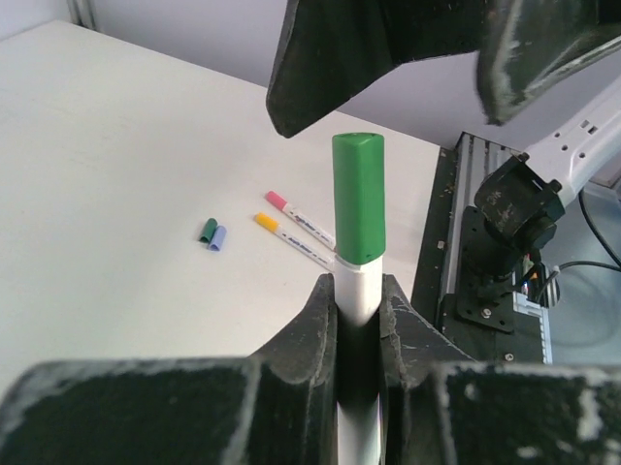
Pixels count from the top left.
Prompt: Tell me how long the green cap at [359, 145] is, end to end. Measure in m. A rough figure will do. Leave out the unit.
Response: 0.03

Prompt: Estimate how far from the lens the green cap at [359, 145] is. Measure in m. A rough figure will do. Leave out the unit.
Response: 0.09

